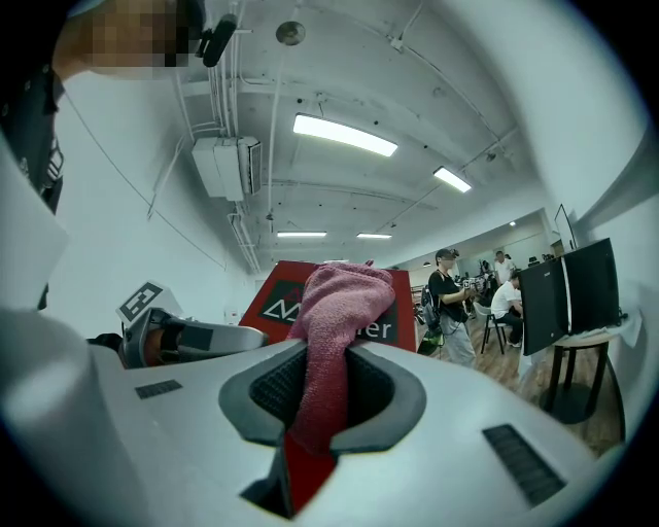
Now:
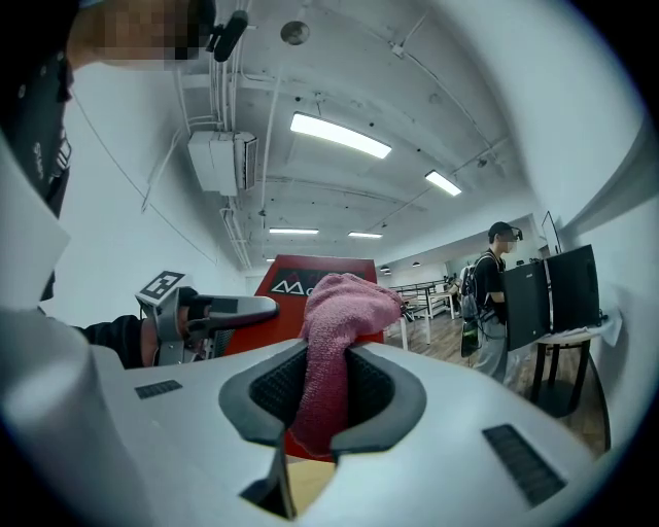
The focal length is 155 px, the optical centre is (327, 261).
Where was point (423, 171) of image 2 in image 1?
[431, 168]
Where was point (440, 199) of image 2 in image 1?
[449, 196]
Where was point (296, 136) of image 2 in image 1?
[299, 138]
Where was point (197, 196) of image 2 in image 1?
[203, 202]
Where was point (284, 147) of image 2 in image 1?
[288, 150]
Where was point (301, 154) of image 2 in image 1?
[306, 157]
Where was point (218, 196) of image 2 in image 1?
[225, 201]
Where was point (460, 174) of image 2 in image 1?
[469, 169]
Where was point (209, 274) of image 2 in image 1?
[218, 278]
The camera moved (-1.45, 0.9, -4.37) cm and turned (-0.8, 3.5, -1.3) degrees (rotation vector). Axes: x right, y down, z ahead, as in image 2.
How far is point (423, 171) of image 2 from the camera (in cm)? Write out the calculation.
In image 1: (431, 168)
Lens distortion: too large to triangulate
Depth by eye ≈ 264.1 cm
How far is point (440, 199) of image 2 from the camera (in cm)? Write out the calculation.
In image 1: (449, 196)
Lens distortion: too large to triangulate
Depth by eye ≈ 352.2 cm
